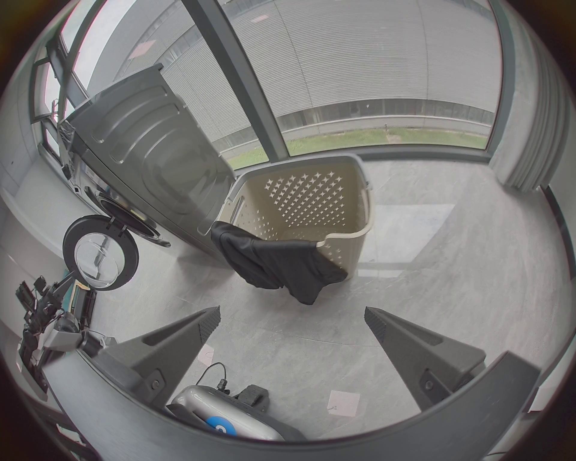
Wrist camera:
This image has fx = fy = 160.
Given 30cm, is the spot at x=412, y=183 nearer the camera than that? (yes/no) Answer: No
The spot at x=190, y=159 — depth? Answer: Roughly 47.1cm
Which of these two is further from the camera: the spot at x=358, y=352, the spot at x=229, y=144? Answer: The spot at x=229, y=144
Tell which is farther away: the spot at x=354, y=305 or the spot at x=319, y=267. Answer: The spot at x=354, y=305
Quick check: how far is the spot at x=354, y=305 from the spot at x=244, y=332? Answer: Roughly 43.8cm
Estimate depth: the spot at x=244, y=332. Answer: Roughly 54.6cm
